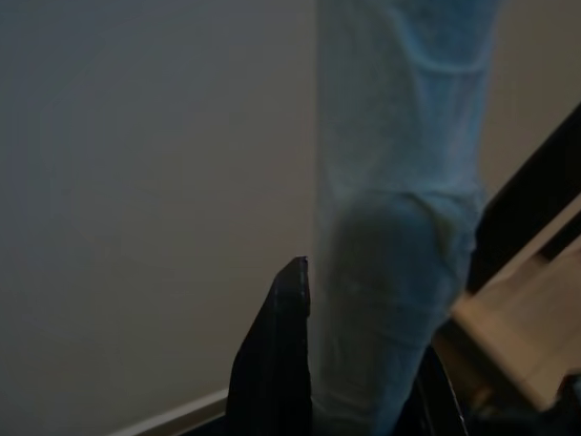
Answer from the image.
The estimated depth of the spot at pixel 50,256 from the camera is 355 mm.
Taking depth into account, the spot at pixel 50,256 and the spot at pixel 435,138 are 371 mm apart.
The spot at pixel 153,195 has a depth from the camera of 370 mm.
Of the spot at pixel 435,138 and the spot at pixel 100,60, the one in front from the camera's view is the spot at pixel 435,138.
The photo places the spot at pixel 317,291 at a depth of 62 mm.
